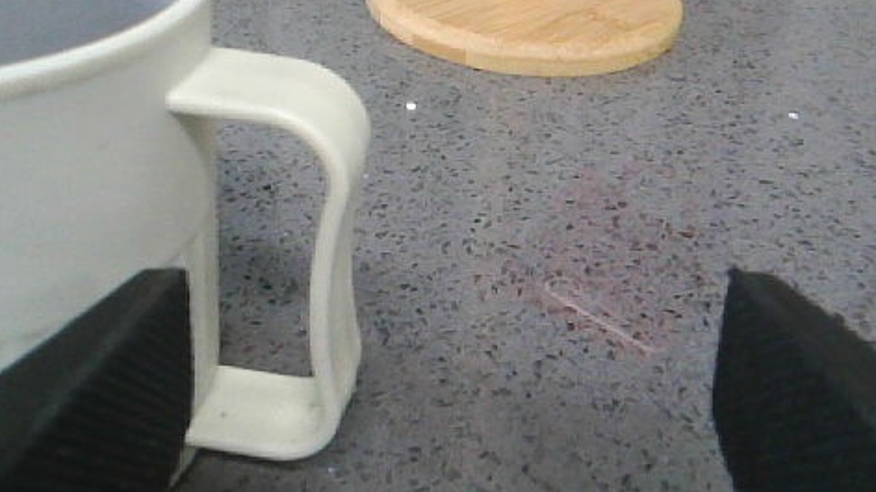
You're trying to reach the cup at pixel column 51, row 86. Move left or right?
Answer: Horizontally, the cup at pixel column 51, row 86 is offset from the gripper to the left.
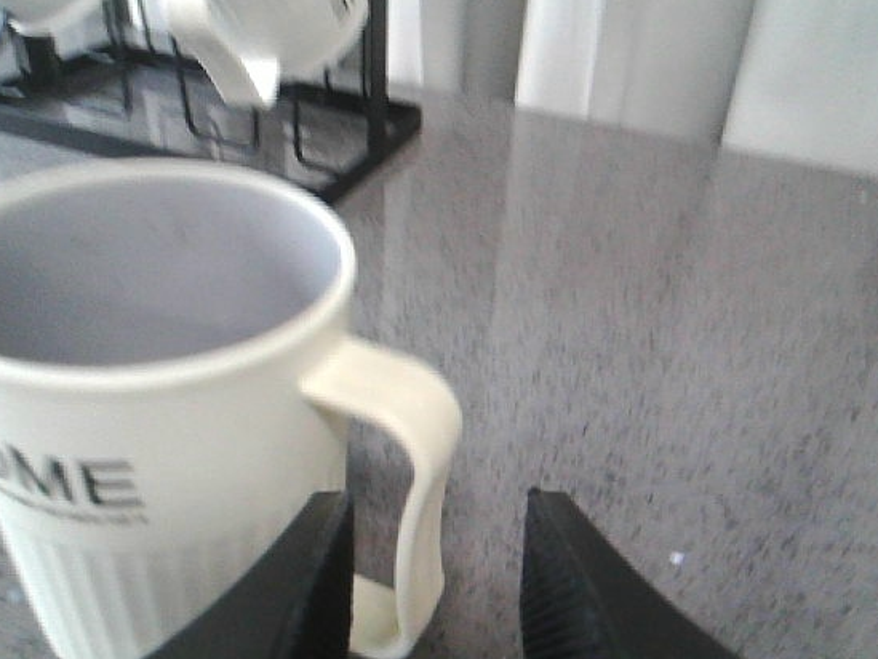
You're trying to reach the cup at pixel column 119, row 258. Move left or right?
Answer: Horizontally, the cup at pixel column 119, row 258 is offset from the gripper to the left.
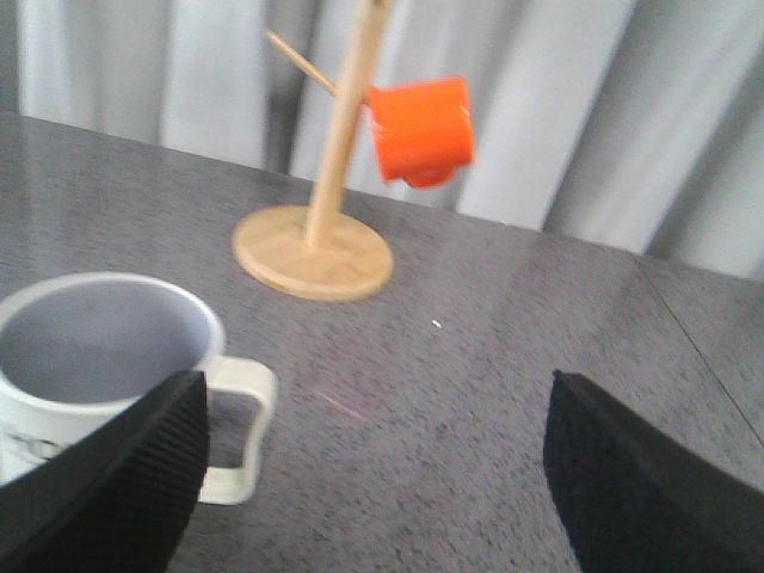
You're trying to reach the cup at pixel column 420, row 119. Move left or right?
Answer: Horizontally, the cup at pixel column 420, row 119 is offset from the gripper to the right.
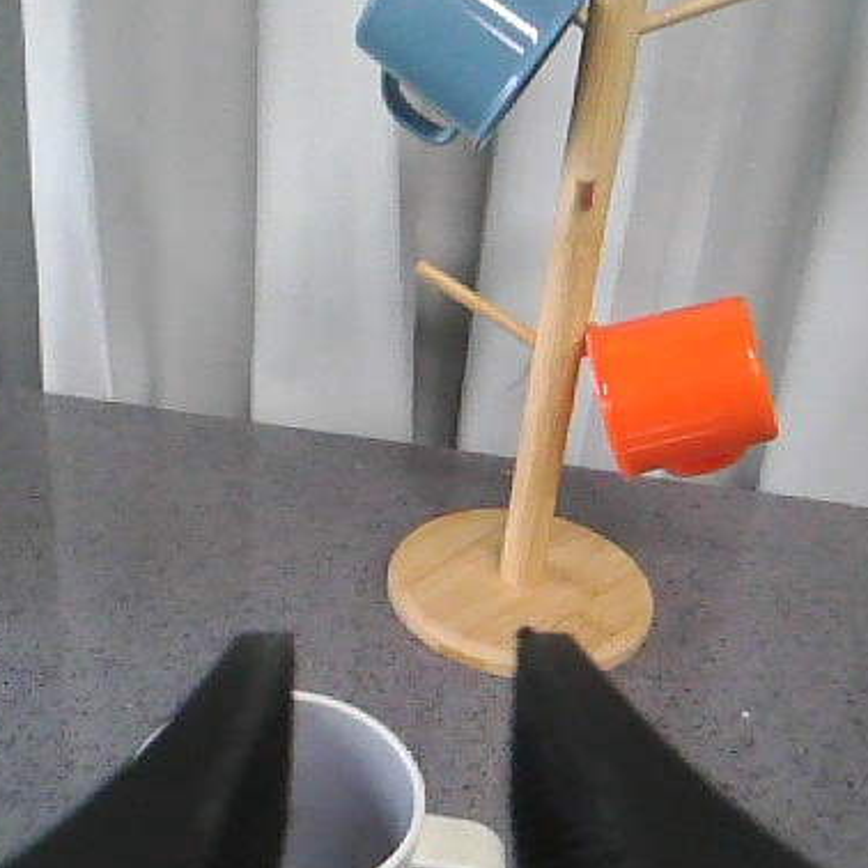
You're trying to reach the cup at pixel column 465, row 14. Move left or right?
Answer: Horizontally, the cup at pixel column 465, row 14 is offset from the gripper to the right.
